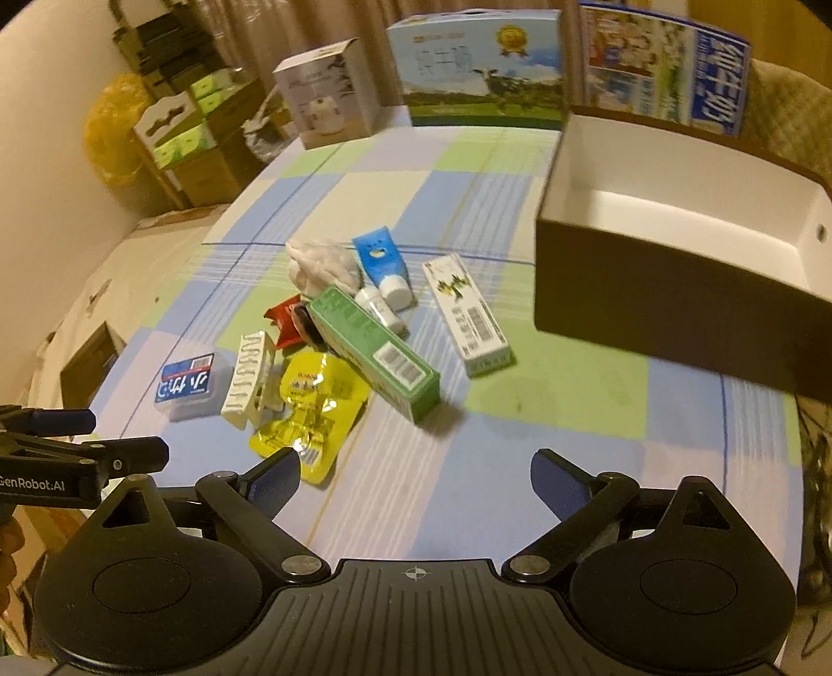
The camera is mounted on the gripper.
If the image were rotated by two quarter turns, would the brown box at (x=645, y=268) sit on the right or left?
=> left
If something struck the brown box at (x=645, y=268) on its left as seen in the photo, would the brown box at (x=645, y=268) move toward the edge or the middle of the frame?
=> the edge
